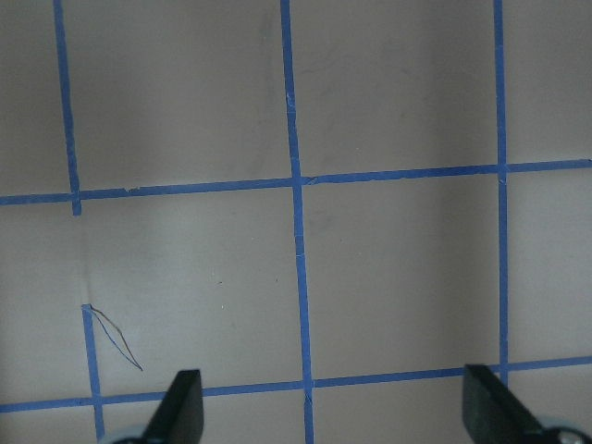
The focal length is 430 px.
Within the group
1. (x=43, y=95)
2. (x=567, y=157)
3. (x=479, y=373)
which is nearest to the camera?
(x=479, y=373)

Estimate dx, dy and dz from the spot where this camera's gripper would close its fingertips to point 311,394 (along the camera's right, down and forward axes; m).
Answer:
(0.004, 0.147, 0.350)

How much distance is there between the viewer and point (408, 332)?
0.509m

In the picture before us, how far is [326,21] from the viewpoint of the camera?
470 mm

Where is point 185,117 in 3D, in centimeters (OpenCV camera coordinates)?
(-12.4, -11.6, 47.3)

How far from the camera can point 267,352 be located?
503 millimetres

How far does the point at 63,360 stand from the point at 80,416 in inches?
2.78

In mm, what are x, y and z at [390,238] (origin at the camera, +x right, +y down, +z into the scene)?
(107, 19, 497)

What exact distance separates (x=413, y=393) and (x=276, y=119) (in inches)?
14.21

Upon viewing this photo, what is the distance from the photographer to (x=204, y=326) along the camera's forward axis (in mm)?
497

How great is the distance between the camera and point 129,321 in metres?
0.493

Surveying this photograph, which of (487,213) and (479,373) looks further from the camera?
(487,213)

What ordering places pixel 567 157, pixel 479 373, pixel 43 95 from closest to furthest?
pixel 479 373 → pixel 43 95 → pixel 567 157

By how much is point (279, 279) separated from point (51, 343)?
27.1 cm

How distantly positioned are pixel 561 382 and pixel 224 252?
0.438 metres

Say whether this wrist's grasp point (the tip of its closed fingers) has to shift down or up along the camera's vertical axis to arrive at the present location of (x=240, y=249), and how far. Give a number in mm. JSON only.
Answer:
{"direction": "up", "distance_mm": 27}

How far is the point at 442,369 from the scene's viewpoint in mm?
515

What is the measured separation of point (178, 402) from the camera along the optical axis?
0.122 m

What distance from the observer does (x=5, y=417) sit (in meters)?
0.497

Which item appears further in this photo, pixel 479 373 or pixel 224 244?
pixel 224 244

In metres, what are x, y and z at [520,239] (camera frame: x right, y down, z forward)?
(0.261, 0.020, 0.504)

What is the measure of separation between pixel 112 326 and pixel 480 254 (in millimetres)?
434

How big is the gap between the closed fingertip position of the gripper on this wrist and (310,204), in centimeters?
33.7

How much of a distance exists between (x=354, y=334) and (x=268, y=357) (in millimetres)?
104

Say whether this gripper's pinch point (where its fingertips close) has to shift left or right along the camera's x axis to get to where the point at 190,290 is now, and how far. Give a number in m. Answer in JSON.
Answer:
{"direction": "left", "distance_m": 0.135}

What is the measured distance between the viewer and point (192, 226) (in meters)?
0.485
